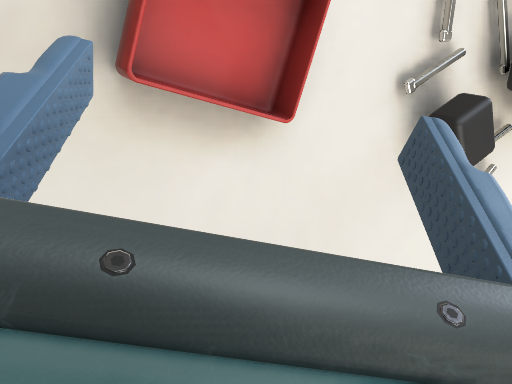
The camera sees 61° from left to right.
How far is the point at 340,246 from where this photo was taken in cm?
45.4

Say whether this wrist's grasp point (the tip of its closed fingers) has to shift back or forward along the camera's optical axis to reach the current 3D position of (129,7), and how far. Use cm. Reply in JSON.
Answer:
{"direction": "forward", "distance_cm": 12.1}

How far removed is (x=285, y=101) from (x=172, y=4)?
10.8 cm

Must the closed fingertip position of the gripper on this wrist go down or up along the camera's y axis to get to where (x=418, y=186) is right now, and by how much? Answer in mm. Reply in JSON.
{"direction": "down", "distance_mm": 28}

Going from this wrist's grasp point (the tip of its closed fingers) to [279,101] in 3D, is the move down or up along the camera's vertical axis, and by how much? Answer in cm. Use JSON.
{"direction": "up", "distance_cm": 4.2}

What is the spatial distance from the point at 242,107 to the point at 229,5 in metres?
0.074

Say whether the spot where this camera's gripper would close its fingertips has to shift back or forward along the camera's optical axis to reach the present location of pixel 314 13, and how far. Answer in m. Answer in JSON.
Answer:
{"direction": "forward", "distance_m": 0.172}

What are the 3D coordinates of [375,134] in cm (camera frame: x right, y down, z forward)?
(11.7, -5.6, 42.6)

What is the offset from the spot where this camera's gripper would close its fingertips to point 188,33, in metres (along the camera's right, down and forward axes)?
(-0.048, -0.080, 0.151)

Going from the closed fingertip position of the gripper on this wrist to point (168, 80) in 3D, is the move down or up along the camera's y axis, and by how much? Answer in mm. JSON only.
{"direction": "up", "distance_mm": 48}

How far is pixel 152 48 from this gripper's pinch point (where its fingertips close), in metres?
0.172

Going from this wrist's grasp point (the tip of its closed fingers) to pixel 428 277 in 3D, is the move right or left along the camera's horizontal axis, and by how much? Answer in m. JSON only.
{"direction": "right", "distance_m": 0.027}

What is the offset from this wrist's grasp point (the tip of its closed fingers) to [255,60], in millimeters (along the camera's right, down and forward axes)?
(-2, -71, 183)

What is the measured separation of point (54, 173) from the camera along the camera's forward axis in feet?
0.952

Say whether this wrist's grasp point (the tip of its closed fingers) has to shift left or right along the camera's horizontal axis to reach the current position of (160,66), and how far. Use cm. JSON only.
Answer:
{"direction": "left", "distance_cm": 6.7}

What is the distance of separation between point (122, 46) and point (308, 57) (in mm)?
132

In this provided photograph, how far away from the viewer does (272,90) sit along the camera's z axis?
0.348m

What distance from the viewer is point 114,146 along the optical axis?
0.304m

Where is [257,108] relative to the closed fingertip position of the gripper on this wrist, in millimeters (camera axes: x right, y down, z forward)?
(0, -37, 196)

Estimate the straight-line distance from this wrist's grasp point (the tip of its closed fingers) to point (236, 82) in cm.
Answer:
18.9
